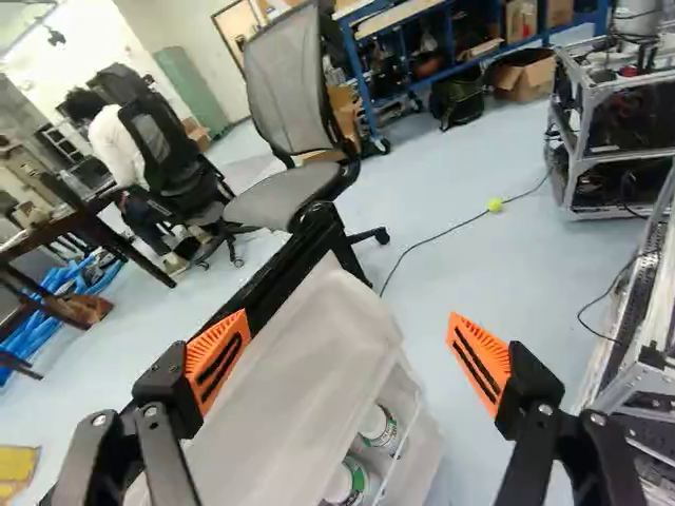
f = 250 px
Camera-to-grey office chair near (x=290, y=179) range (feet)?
3.5
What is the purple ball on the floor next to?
The ball is yellow-green, not purple; it's by a dark cable.
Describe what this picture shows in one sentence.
A gripper with orange fingertips is held above a pale container with cans in it, in a workshop-like room with office chairs, shelving, metal frames and a seated person in the background.
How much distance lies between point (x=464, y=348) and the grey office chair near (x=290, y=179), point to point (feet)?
3.5
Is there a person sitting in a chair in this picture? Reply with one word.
Yes
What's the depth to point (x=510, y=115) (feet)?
6.1
